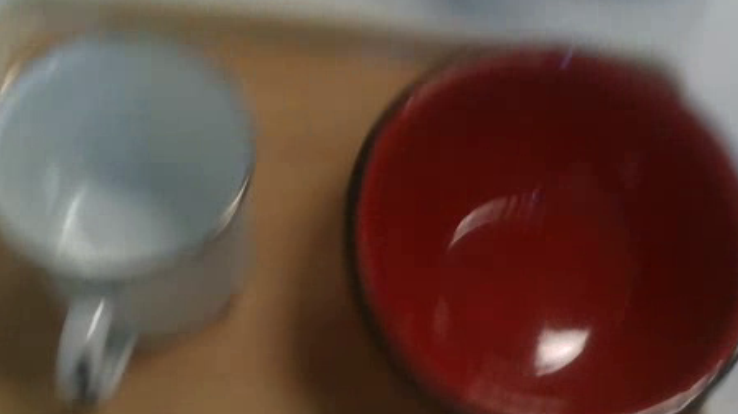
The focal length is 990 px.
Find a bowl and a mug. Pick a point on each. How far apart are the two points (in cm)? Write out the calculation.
Bowl: pixel (556, 237), depth ≈ 41.4 cm
Mug: pixel (120, 188), depth ≈ 35.4 cm
Difference across the image ≈ 16.2 cm
Depth difference = 41.4 − 35.4 = 6.0 cm
Distance = √(difference across the image² + depth difference²) = √(16.2² + 6.0²) = 17.3 cm
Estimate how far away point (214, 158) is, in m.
0.337
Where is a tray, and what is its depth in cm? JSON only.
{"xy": [301, 377], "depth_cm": 38.6}
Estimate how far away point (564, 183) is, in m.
0.417
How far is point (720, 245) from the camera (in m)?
0.380
